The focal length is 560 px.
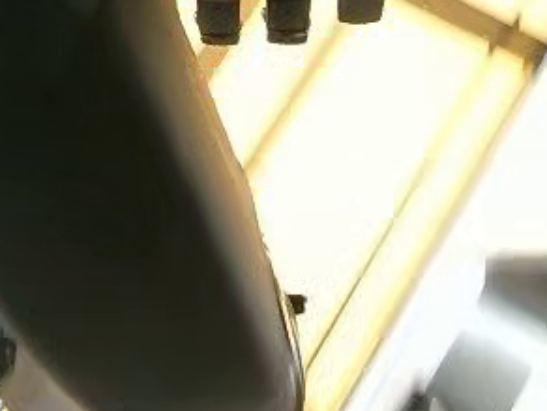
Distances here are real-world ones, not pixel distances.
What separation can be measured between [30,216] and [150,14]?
0.025 metres

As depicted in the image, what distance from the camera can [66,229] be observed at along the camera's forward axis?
6.1 centimetres

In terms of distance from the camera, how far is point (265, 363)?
8.9cm

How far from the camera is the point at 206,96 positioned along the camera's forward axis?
0.240 feet

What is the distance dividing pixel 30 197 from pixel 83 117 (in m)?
0.011

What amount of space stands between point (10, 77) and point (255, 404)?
2.56 inches

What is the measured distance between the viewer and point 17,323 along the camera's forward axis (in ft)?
0.231

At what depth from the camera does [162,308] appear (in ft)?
0.236

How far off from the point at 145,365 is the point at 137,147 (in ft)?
0.111

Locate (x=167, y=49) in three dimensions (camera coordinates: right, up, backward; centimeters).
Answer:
(-1.2, 1.7, -6.1)

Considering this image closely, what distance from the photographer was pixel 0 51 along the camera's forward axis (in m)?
0.048

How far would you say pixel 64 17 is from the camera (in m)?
0.048

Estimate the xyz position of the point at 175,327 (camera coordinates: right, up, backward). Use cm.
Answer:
(-1.3, -1.6, -7.5)

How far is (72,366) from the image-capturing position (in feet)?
0.253

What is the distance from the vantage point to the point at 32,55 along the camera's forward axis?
0.049 m

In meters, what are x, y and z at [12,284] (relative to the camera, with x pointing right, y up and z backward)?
(-0.030, -0.009, -0.065)
